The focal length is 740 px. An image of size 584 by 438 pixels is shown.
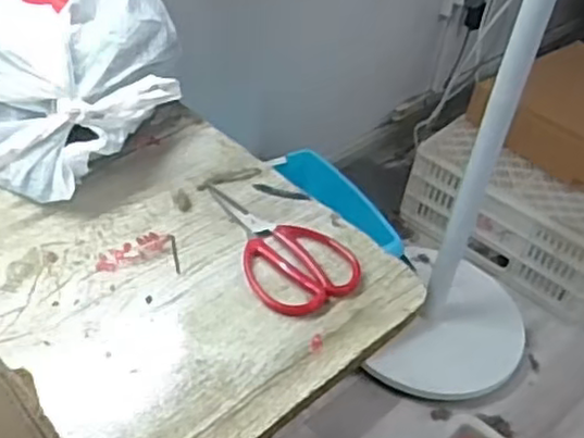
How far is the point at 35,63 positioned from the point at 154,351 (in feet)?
1.008

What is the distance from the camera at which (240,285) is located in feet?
2.118

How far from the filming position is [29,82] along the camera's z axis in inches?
27.31

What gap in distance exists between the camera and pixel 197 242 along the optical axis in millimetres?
685

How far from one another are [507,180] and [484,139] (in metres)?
0.371

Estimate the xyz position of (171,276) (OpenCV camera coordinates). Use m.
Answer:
(-0.107, 0.051, 0.648)

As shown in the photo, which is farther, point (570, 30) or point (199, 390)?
point (570, 30)

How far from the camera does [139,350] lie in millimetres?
581

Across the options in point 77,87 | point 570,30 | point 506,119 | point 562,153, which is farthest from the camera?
point 570,30

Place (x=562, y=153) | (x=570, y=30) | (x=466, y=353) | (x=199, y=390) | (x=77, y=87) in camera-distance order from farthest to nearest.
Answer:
(x=570, y=30), (x=562, y=153), (x=466, y=353), (x=77, y=87), (x=199, y=390)

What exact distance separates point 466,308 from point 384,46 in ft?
2.388

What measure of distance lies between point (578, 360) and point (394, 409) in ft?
1.247

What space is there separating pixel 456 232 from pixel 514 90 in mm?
278

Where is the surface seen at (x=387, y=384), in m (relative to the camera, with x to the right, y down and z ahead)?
(0.164, 0.283, 1.250)

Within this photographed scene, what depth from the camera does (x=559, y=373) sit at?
1375 mm

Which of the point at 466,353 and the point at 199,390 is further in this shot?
the point at 466,353

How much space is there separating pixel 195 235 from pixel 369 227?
61.3 centimetres

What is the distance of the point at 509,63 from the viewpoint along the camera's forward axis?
1017mm

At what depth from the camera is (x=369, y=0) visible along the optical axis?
171.9 centimetres

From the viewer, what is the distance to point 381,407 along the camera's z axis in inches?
49.19

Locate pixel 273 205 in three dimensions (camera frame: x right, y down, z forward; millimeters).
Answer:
(-19, -13, 739)

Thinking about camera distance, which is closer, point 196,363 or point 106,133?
point 196,363

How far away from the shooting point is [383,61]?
5.828ft
